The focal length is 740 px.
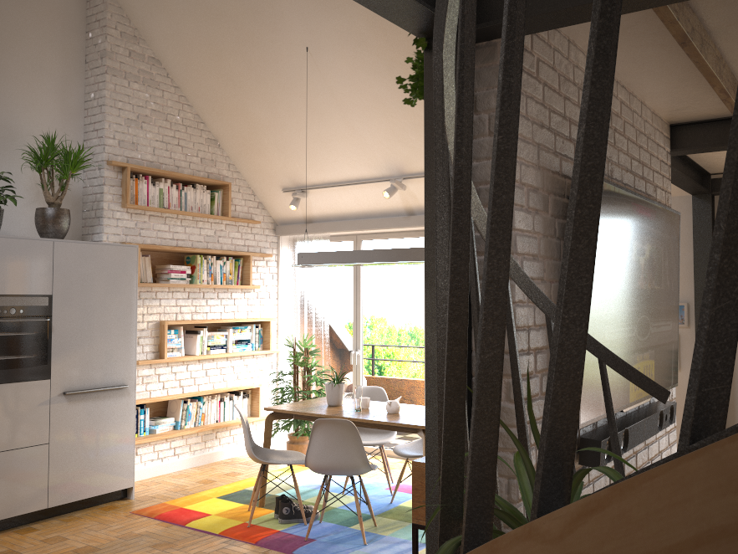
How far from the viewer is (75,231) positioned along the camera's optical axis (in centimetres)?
628

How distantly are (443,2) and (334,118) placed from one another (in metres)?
5.26

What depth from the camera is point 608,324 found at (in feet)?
8.71

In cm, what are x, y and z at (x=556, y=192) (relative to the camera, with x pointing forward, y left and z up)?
(247, -62, 28)

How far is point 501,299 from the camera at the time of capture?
1077mm

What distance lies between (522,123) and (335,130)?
4492 mm

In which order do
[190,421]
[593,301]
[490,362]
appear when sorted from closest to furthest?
[490,362] < [593,301] < [190,421]

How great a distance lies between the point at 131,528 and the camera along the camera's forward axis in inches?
200

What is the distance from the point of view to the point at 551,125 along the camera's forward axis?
2441 millimetres

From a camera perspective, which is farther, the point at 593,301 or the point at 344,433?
the point at 344,433

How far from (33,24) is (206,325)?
3.20m

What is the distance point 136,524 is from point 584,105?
5.08 metres

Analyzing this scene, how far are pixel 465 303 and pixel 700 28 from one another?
173 cm

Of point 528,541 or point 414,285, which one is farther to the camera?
point 414,285

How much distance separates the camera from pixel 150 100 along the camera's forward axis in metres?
6.61

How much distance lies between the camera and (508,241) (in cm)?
107

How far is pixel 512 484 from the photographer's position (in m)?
2.15

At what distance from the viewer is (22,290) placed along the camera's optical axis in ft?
16.5

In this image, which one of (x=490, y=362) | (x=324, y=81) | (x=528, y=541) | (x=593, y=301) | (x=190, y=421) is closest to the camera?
(x=528, y=541)

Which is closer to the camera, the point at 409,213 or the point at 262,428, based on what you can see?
the point at 409,213

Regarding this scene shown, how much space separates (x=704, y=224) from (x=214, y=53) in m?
4.22

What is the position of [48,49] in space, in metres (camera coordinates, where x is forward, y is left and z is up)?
(6.09, 2.68, 1.90)

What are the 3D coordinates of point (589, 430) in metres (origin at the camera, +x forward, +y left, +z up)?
(2.70, -0.79, -0.55)
